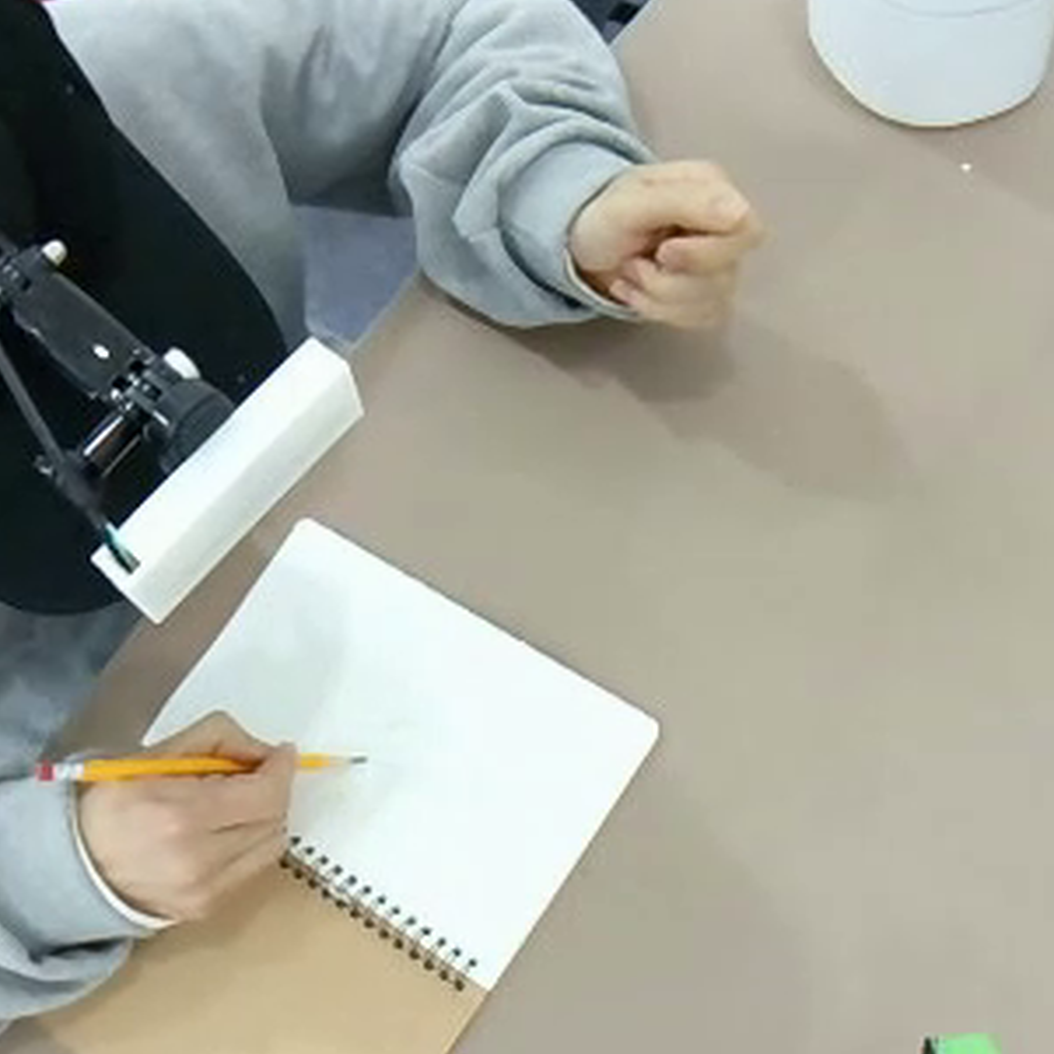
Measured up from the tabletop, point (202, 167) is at 3.9 inches.
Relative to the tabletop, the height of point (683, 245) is 4.7 inches.
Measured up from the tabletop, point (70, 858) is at 3.2 inches.
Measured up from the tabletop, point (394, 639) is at 0.0 inches.
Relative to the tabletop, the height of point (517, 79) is 3.1 inches.
